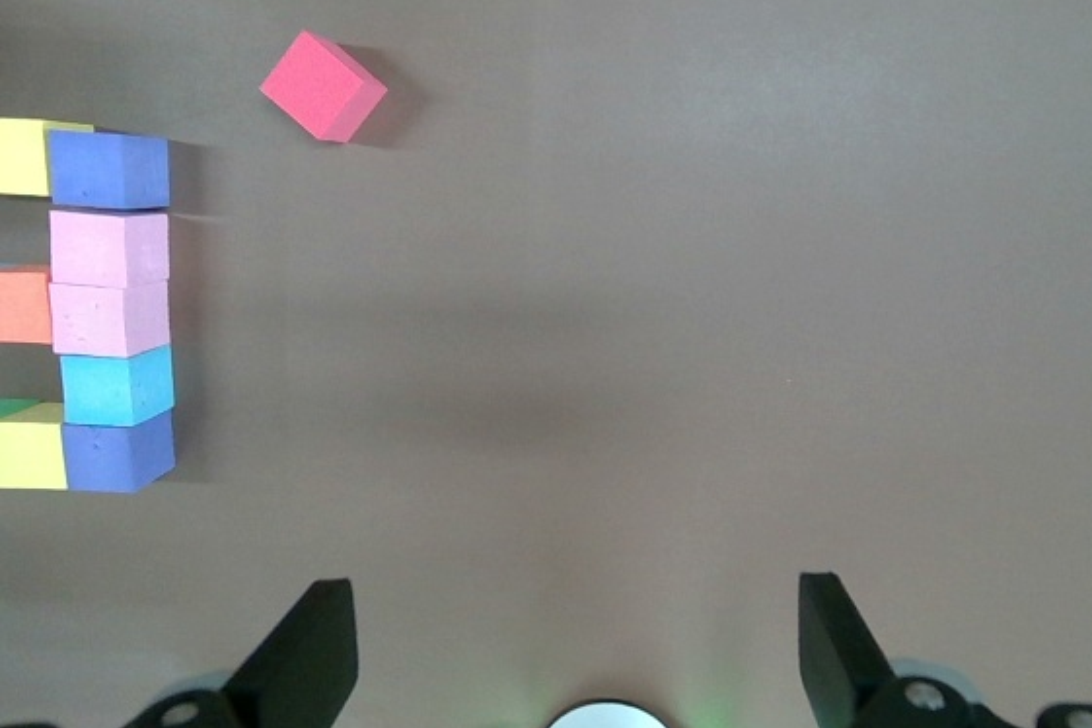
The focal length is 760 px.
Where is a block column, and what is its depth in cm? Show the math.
Position in the image: (111, 312)
Edges: (106, 135), (115, 492)
Size in the image = sqrt((115 - 106)^2 + (492 - 135)^2) = 357 px
True size ≈ 30.4 cm
Depth = focal length * true size / size in the image = 760 * 30.4 / 357 = 64.7 cm
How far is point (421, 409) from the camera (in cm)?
69.7
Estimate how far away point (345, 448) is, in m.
0.705
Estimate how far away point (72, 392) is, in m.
0.637
